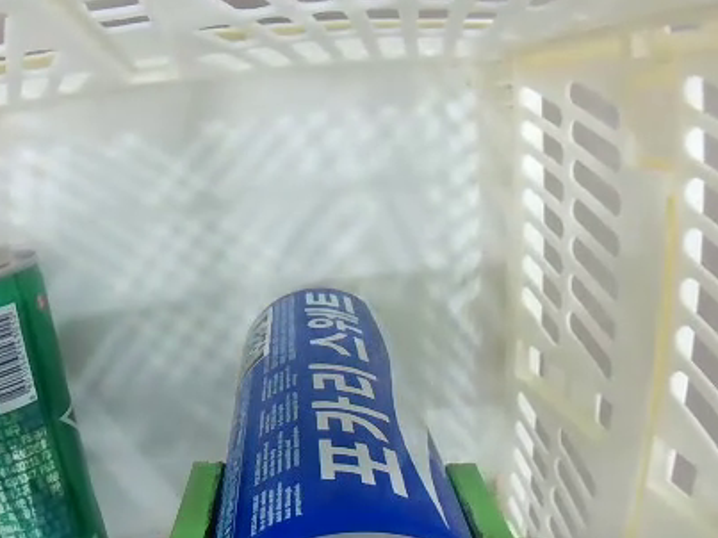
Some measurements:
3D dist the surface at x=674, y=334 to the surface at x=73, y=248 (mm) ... 179
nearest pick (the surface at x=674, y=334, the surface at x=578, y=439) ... surface at x=674, y=334
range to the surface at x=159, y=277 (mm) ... 206
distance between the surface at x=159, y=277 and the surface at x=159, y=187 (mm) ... 30
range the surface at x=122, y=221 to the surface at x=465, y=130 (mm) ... 120
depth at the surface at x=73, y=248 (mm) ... 198
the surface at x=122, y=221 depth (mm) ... 200
